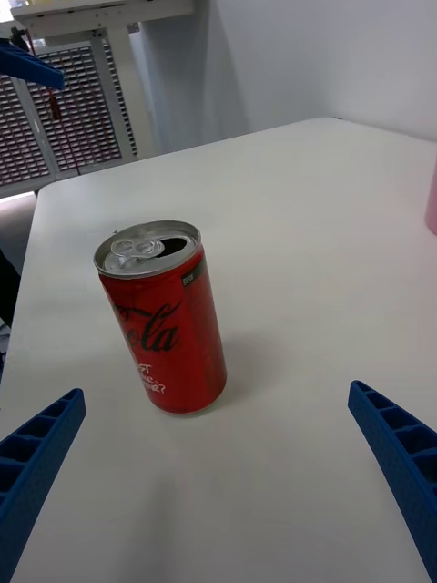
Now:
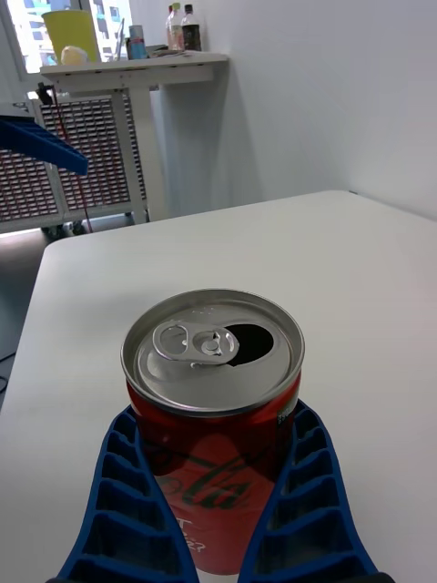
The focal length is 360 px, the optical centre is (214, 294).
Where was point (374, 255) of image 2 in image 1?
[350, 171]
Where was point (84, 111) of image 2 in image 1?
[63, 62]
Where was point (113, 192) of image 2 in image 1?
[103, 149]
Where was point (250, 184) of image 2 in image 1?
[239, 124]
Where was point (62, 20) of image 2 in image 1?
out of view
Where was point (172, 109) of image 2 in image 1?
[155, 52]
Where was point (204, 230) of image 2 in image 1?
[189, 163]
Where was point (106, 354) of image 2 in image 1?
hidden
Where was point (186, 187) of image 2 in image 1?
[176, 136]
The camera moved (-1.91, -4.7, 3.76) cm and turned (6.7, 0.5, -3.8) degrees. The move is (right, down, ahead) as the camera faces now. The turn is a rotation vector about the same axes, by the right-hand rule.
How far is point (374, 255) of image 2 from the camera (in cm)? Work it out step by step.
Same point in image 1: (350, 171)
Lens distortion: small
Without the rotation = (350, 171) rotated by (-6.7, -0.5, 3.8) degrees = (349, 225)
Disparity in y = 225 - 255 = -30 px
Pixels from centre = 225 - 294 = -69 px
Depth = (focal length * move down - pixels from centre * move ahead) / disparity = (360 * (-4.7) - (-69) * 3.76) / (-30) = (-1692 - (-259.44)) / (-30) = -1432.56 / (-30) = 47.8 cm
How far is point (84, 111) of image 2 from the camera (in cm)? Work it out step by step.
Same point in image 1: (63, 62)
Lens distortion: small
Without the rotation = (63, 62) rotated by (-6.7, -0.5, 3.8) degrees = (83, 108)
Disparity in y = 108 - 111 = -3 px, too small to triangulate
Estimated depth ≈ 292.3 cm
